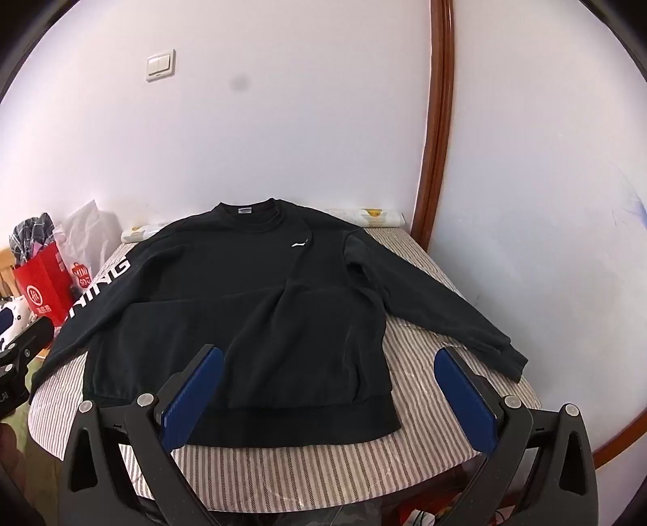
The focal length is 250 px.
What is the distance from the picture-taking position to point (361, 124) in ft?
2.046

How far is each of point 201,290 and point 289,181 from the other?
405 millimetres

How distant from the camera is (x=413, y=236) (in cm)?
82.0

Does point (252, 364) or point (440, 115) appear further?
point (440, 115)

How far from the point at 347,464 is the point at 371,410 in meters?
0.077

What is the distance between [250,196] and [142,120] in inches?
16.73

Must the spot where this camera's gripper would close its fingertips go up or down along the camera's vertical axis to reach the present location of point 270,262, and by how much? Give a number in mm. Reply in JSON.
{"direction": "up", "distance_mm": 63}

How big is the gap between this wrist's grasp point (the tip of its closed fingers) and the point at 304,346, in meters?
0.242

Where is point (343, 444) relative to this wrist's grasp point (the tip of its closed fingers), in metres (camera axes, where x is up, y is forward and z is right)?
(-0.160, 0.112, 0.017)

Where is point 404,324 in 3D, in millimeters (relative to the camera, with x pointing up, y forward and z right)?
(-89, 423, 136)

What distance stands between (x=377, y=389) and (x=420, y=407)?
7.0cm

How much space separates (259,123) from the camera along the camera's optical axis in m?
0.569

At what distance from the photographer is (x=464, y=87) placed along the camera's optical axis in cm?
46.7

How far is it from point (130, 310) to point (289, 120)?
60.0 cm

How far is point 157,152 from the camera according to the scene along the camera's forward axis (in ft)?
1.739

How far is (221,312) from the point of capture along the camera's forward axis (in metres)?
0.389

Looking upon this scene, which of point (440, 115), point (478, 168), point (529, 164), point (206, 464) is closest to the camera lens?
point (206, 464)

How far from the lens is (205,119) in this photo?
0.523 meters

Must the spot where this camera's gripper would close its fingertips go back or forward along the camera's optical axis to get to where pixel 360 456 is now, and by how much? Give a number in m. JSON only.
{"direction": "forward", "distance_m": 0.105}

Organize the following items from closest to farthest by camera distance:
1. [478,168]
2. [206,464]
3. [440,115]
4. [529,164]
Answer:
[206,464]
[529,164]
[478,168]
[440,115]

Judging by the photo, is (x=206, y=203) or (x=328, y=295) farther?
(x=206, y=203)

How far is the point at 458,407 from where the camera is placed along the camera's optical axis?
0.078m

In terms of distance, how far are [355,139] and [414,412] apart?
0.680 m

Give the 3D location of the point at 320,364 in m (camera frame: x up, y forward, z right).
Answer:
(-0.125, 0.334, -0.009)

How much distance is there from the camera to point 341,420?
26.6cm

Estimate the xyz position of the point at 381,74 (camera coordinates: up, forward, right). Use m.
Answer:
(0.576, 0.539, 0.154)

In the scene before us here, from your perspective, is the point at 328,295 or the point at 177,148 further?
the point at 177,148
